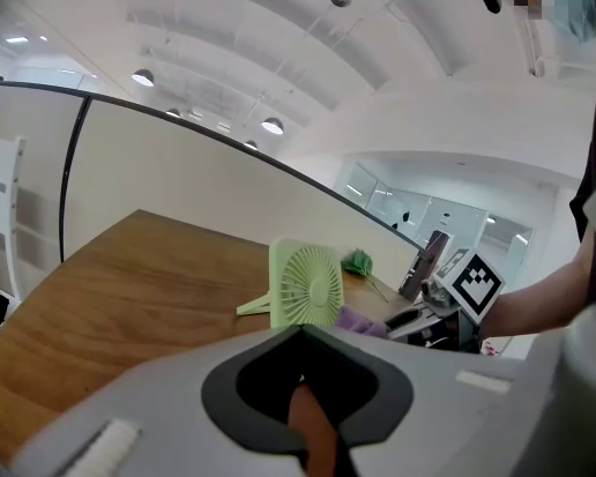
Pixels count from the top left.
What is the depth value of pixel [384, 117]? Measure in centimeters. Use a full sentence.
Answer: The range from the camera to pixel [384, 117] is 252.2 centimeters.
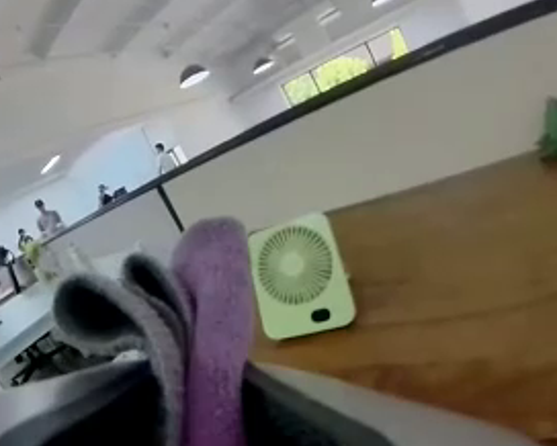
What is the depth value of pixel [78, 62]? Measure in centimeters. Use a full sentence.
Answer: The range from the camera to pixel [78, 62] is 376.9 centimeters.
